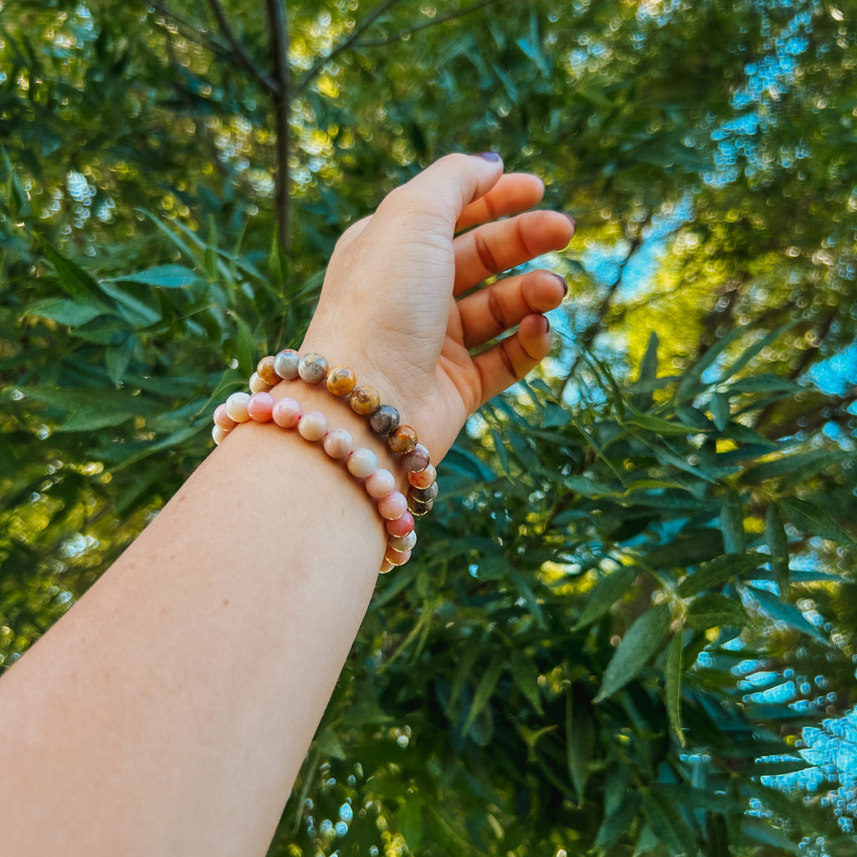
<question>how far the brown beaded bracelet at (363, 407) from the beaded bracelet at (333, 450)</question>
<answer>0.8 inches</answer>
<question>what length is the beaded bracelet at (333, 450)</question>
<answer>2.4 inches</answer>
<question>What's the depth of the beaded bracelet at (333, 450) in this frame?</question>
<answer>9.8 inches</answer>
